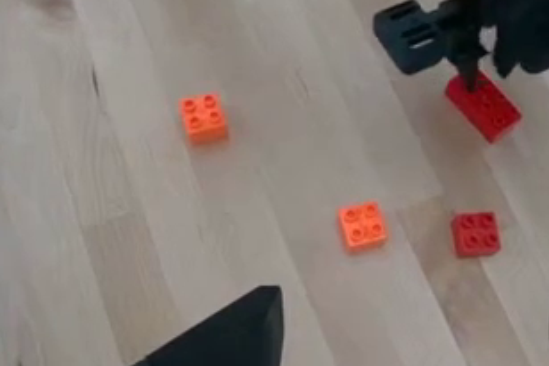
Fingers open to 0.02m. Is the orange block seen at (360,218) narrow enough for them? (Y/N)
N
Direction check: does moving the red block seen at (473,227) to the orange block seen at (360,218) mean going left or right in the image?
Left
